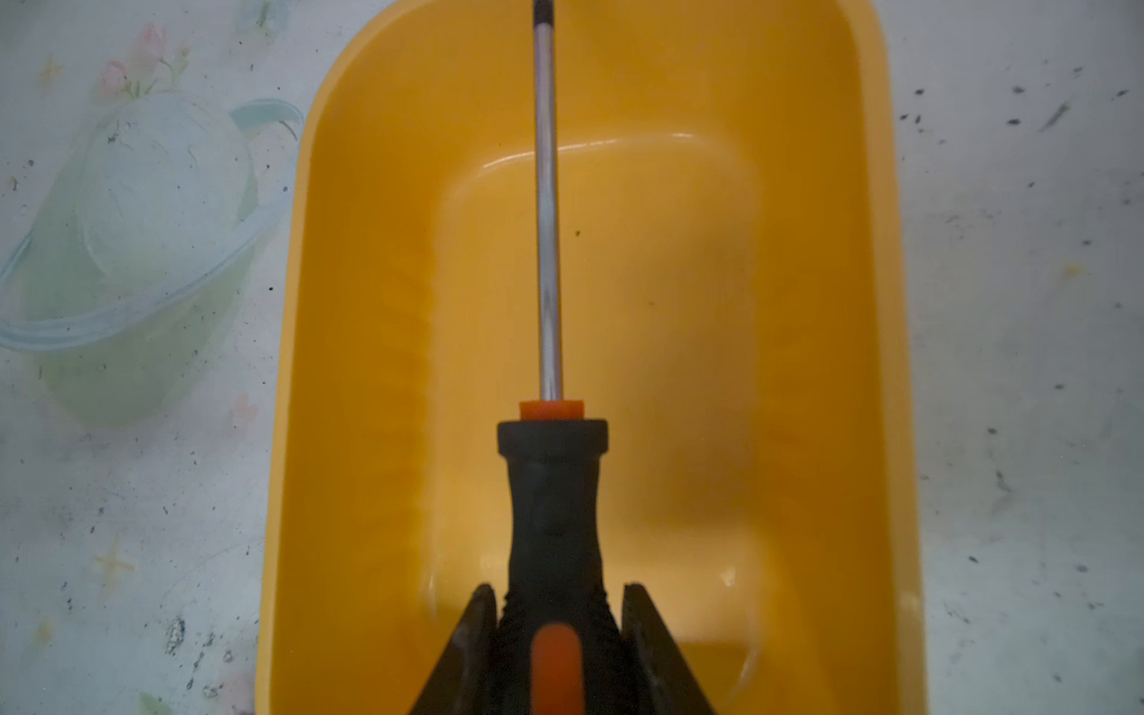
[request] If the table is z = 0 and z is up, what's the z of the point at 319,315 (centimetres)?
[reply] 5.9 centimetres
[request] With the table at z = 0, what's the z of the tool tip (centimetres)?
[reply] 6.8 centimetres
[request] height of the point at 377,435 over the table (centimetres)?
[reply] 3.4 centimetres
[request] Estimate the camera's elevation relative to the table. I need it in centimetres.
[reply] 16.2 centimetres
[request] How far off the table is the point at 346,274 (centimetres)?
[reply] 5.1 centimetres
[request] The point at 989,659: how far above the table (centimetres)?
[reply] 0.0 centimetres
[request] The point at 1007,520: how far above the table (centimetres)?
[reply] 0.0 centimetres
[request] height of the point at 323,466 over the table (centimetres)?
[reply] 5.4 centimetres
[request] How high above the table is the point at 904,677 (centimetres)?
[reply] 6.6 centimetres
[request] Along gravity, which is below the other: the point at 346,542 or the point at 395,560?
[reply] The point at 395,560
